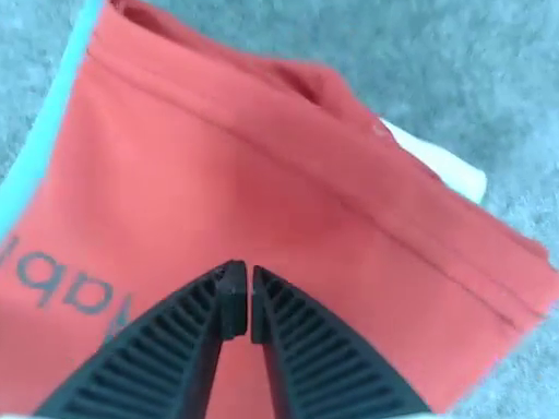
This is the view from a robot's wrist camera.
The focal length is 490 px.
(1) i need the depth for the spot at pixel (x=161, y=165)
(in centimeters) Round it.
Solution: 15 cm
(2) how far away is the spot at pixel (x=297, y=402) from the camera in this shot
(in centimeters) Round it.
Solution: 9 cm
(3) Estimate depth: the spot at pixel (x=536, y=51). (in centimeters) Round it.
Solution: 20 cm
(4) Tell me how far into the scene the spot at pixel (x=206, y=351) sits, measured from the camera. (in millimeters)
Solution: 107 mm
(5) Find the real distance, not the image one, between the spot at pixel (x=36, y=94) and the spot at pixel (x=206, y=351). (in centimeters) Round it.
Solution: 12 cm
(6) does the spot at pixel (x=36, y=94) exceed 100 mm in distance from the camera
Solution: Yes
